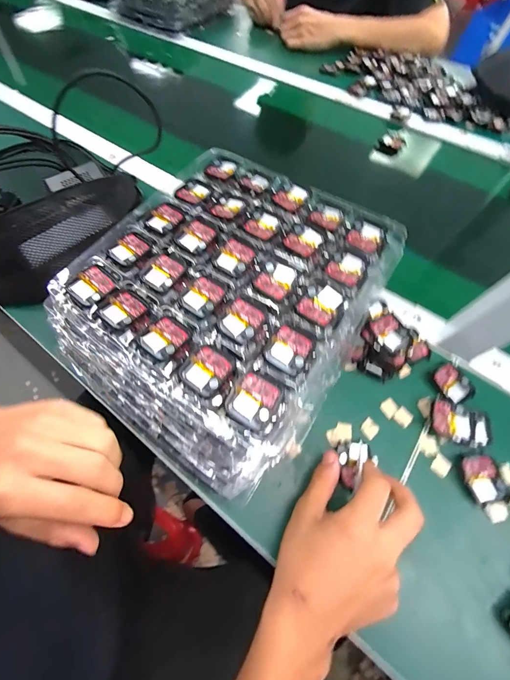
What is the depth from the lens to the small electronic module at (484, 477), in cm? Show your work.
Edges: (468, 454), (494, 502)
Real span parallel to the image plane ≈ 5.4 cm
Span in the image = √((494 − 468)² + (502 − 454)²) = 55 px
Focal length ≈ 310 px
Depth = focal length × real span ÷ span in the image = 310 × 5.4 ÷ 55 = 30.4 cm
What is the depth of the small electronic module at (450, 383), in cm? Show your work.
Edges: (437, 368), (466, 400)
Real span parallel to the image plane ≈ 5.0 cm
Span in the image = √((466 − 437)² + (400 − 368)²) = 43 px
Depth = focal length × real span ÷ span in the image = 310 × 5.0 ÷ 43 = 36.0 cm
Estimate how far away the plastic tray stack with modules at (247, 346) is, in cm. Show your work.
Edges: (311, 187), (164, 461)
Real span parallel to the image plane ≈ 36.1 cm
Span in the image = √((311 − 164)² + (461 − 187)²) = 311 px
Depth = focal length × real span ÷ span in the image = 310 × 36.1 ÷ 311 = 36.0 cm
